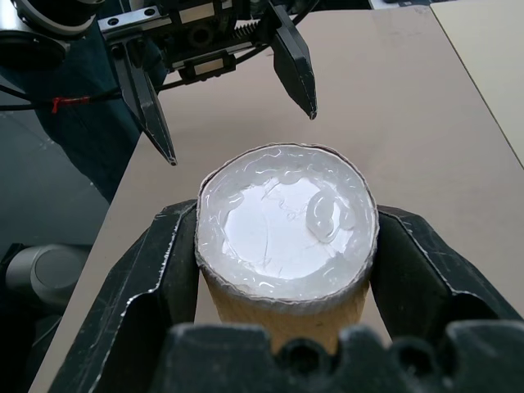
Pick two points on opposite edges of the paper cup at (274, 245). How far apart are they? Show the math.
Physical span ~ 4.6 cm
Edge pixels: (195, 240), (374, 253)
Span in the image = sqrt((374 - 195)**2 + (253 - 240)**2) = 179 px
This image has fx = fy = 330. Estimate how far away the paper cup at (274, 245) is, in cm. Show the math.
Distance = focal length * physical span / span in the image = 330 * 4.6 / 179 = 8.5 cm
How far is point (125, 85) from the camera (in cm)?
15.8
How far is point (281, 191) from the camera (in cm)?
9.5
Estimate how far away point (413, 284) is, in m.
0.07
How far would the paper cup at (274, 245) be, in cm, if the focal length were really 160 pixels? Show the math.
Distance = focal length * physical span / span in the image = 160 * 4.6 / 179 = 4.1 cm
